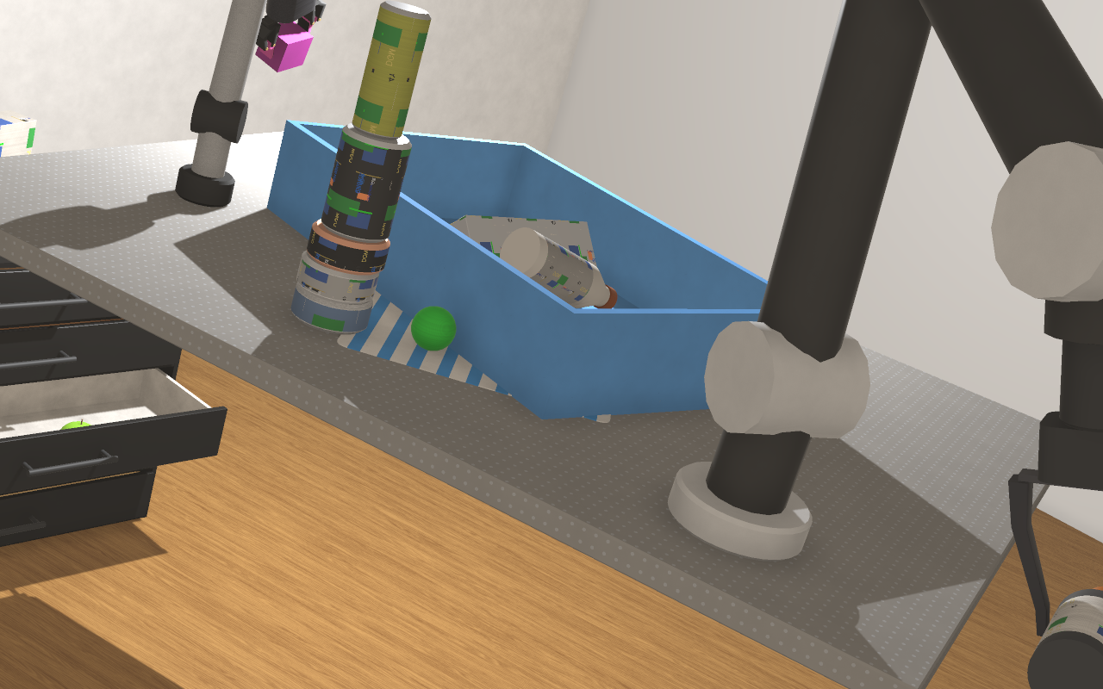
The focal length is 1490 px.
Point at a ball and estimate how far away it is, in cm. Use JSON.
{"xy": [433, 328], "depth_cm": 159.2}
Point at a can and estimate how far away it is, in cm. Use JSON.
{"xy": [365, 186], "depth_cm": 153.4}
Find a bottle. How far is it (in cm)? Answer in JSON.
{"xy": [557, 270], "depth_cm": 165.5}
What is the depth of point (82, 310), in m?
2.635
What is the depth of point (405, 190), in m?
2.049
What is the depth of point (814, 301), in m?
1.312
